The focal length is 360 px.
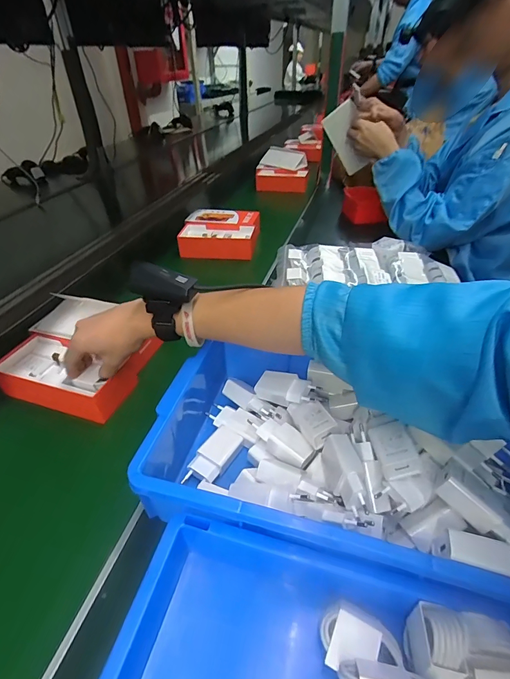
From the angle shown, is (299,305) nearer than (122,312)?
Yes

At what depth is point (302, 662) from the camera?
0.29 metres

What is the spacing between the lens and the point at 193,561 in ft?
1.10

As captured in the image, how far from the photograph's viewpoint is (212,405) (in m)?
0.47

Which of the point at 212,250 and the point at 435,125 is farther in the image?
the point at 435,125

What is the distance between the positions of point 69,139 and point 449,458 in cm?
166.4

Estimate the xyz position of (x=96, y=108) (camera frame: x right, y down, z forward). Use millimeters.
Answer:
(-610, -889, 1379)

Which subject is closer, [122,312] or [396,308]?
[396,308]

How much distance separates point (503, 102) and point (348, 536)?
87.9 cm

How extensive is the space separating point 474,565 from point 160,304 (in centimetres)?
35.9

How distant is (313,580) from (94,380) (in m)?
0.35

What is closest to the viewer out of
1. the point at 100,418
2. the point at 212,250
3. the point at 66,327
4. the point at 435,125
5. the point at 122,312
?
the point at 122,312

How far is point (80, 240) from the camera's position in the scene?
1.56m

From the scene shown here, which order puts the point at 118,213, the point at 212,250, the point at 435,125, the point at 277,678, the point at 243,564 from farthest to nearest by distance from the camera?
the point at 118,213, the point at 435,125, the point at 212,250, the point at 243,564, the point at 277,678

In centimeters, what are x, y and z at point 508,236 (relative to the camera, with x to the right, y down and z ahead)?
(56.4, -22.9, 80.3)

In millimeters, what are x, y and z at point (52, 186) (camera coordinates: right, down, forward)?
(-795, -600, 1407)

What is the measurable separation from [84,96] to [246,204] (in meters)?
0.70

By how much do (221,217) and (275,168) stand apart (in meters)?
0.47

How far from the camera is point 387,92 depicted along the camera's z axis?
7.274 ft

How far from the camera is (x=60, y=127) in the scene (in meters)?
1.35

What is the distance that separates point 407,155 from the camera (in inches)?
31.19

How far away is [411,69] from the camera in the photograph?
75.60 inches

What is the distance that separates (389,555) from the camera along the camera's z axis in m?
0.28
